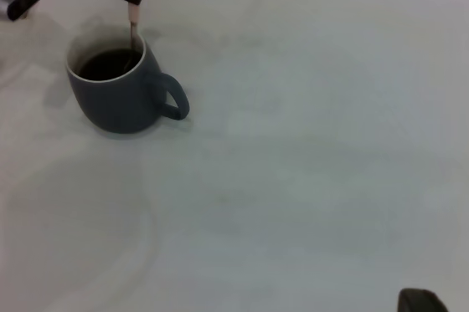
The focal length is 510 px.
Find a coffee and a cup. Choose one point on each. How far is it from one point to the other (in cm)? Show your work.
Coffee: at (112, 63), depth ~ 56.7 cm
Cup: at (126, 103), depth ~ 53.8 cm
Offset in the image plane ~ 5.3 cm
Depth offset = 56.7 - 53.8 = 2.9 cm
Total distance = sqrt(offset in the image plane**2 + depth offset**2) = sqrt(5.3**2 + 2.9**2) = 6.0 cm
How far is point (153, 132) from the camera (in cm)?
58.5
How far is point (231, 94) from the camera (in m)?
0.616
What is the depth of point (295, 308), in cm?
48.4
